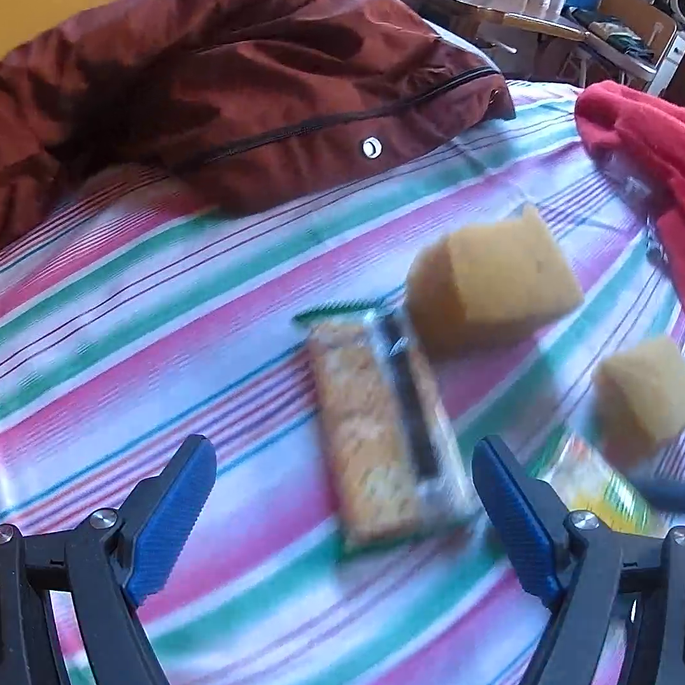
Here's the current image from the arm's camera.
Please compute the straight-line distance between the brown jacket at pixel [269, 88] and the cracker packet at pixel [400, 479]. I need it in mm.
approximately 220 millimetres

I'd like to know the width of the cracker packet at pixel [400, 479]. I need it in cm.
approximately 4.9 centimetres

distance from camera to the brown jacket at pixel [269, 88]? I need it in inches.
approximately 7.9 inches

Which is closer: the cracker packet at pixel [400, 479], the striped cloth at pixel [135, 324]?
the cracker packet

